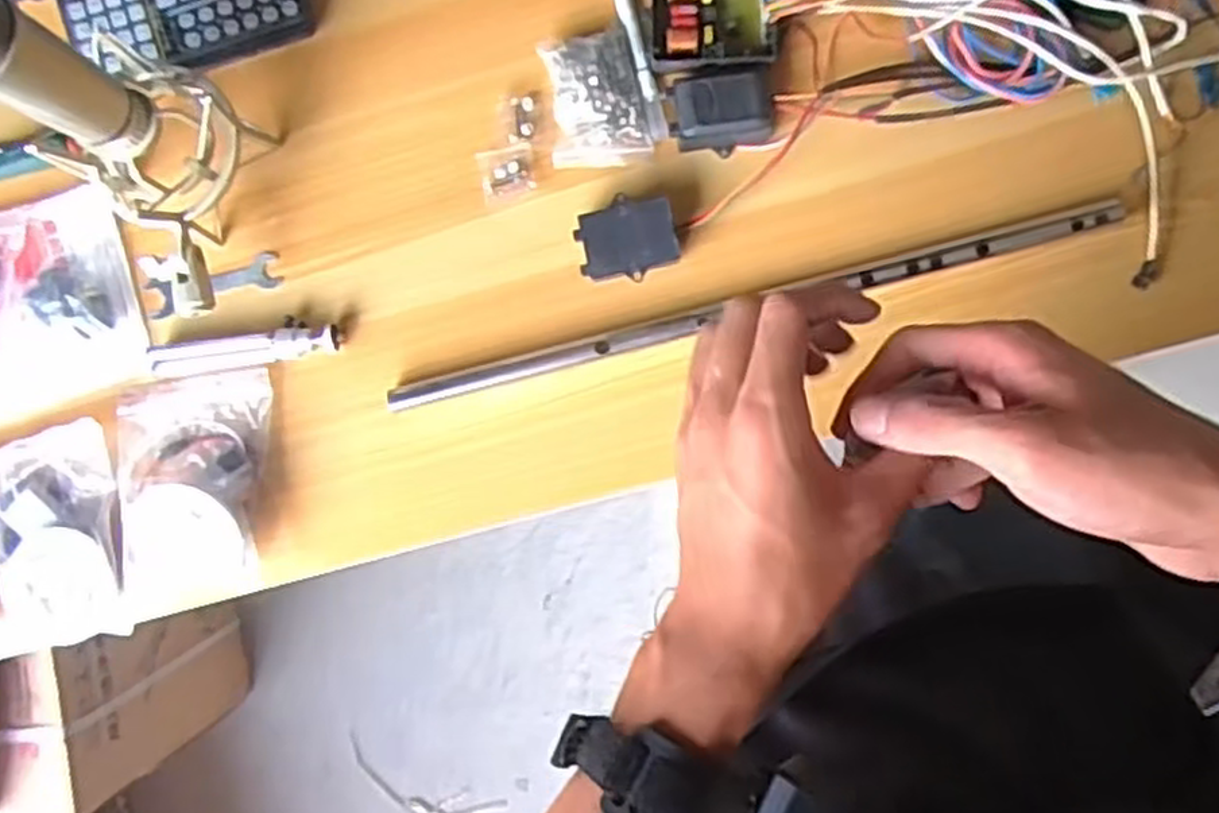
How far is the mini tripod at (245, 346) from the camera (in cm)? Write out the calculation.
Edge pixels: (146, 366), (342, 330)
Real size ≈ 14.2 cm
Size in pixels = √((342 - 146)² + (366 - 330)²) = 199 px
Focal length ≈ 960 px
Depth = focal length × real size / size in pixels = 960 × 14.2 / 199 = 68.5 cm
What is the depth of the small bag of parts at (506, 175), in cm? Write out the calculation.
Edge pixels: (480, 177), (534, 167)
Real size ≈ 3.9 cm
Size in pixels = √((534 - 480)² + (177 - 167)²) = 55 px
Depth = focal length × real size / size in pixels = 960 × 3.9 / 55 = 68.1 cm
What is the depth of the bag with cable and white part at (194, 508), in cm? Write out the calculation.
Edge pixels: (193, 377), (193, 606)
Real size ≈ 16.1 cm
Size in pixels = 606 - 377 = 229 px
Depth = focal length × real size / size in pixels = 960 × 16.1 / 229 = 67.5 cm
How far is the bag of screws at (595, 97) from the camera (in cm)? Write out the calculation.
Edge pixels: (574, 35), (608, 167)
Real size ≈ 9.4 cm
Size in pixels = √((608 - 574)² + (167 - 35)²) = 136 px
Depth = focal length × real size / size in pixels = 960 × 9.4 / 136 = 66.4 cm
